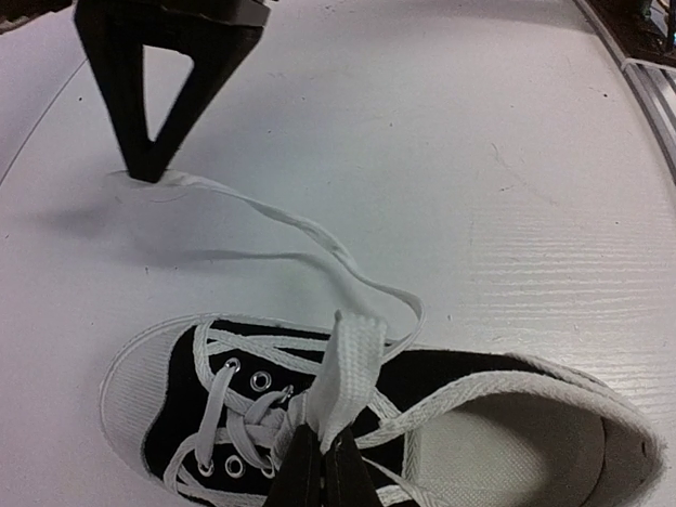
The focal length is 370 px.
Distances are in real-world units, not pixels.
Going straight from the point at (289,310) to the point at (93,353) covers one hundred forty-two millimetres.
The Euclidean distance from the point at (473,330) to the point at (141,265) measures two hundred thirteen millimetres.
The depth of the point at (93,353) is two hundred three millimetres.
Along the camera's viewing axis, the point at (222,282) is two hundred thirteen millimetres out.
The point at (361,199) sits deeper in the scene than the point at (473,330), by forty-seven millimetres.
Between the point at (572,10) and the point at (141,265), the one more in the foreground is the point at (141,265).
